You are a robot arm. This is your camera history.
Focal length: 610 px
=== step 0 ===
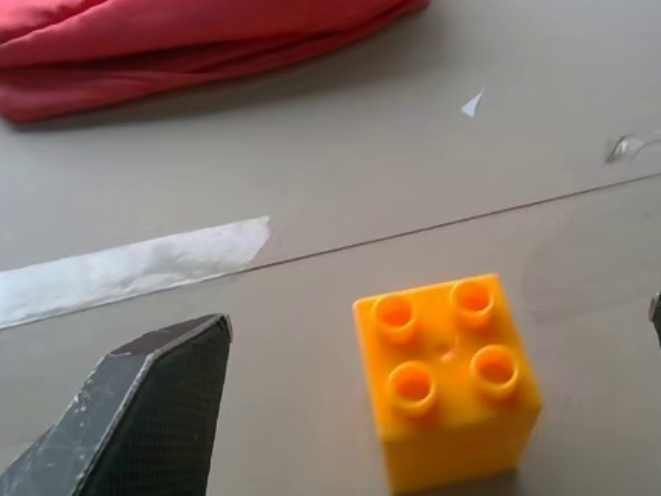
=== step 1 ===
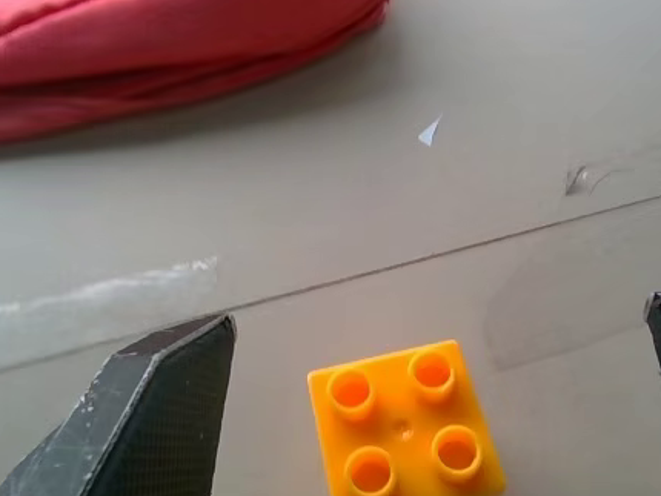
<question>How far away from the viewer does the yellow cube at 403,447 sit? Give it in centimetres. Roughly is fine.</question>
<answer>11 cm.</answer>
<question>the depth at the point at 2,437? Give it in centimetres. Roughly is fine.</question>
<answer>16 cm.</answer>
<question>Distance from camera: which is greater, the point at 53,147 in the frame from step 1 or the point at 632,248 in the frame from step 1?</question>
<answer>The point at 53,147 in the frame from step 1.</answer>
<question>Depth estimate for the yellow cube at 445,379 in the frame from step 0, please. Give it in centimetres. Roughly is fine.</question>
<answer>12 cm.</answer>
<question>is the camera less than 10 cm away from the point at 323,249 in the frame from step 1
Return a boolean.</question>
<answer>False</answer>
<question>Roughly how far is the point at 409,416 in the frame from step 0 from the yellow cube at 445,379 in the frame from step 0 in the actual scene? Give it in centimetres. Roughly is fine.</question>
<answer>1 cm.</answer>
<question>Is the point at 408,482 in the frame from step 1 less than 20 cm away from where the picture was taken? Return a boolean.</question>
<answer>True</answer>
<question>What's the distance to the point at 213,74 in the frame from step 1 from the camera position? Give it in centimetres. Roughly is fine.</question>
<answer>24 cm.</answer>
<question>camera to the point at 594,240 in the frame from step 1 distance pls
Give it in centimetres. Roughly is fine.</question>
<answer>19 cm.</answer>
